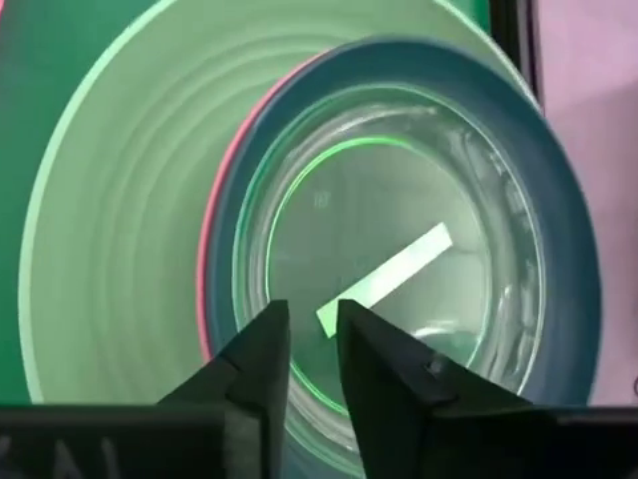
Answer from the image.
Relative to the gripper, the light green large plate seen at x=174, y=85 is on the left.
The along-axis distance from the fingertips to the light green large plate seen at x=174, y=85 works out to 6.8 cm.
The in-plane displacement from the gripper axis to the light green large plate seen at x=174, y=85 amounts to 4.4 cm left and 5.4 cm up.
